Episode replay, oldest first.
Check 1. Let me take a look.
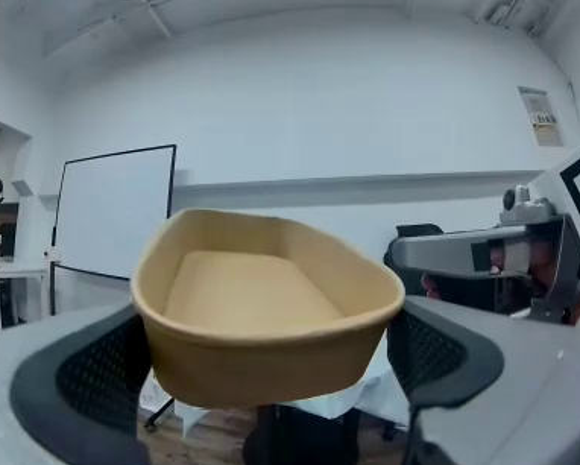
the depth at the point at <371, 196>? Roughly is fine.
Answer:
1.5 meters
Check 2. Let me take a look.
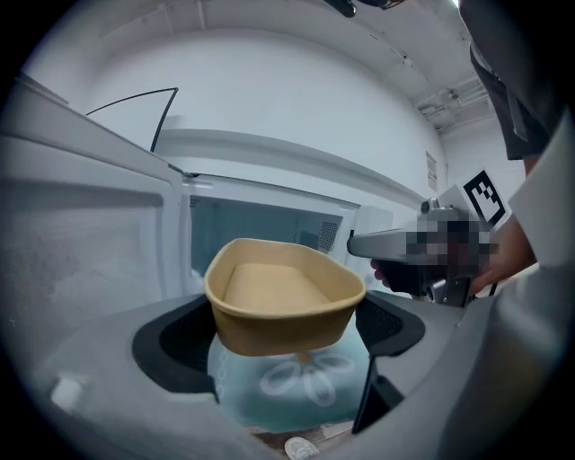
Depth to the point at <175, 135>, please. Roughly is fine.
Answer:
0.7 meters
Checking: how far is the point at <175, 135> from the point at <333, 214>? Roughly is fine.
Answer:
1.2 meters
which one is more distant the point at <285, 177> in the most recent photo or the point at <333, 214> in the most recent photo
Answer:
the point at <285, 177> in the most recent photo
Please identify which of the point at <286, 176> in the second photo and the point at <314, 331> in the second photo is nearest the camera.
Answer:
the point at <314, 331> in the second photo
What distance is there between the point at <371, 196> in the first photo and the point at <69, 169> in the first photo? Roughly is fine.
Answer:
2.5 meters
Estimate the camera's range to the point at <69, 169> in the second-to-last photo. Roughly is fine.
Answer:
1.4 meters
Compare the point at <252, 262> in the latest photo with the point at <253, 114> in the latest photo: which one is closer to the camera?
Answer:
the point at <252, 262> in the latest photo
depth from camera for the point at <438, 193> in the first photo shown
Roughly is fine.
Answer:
1.5 meters
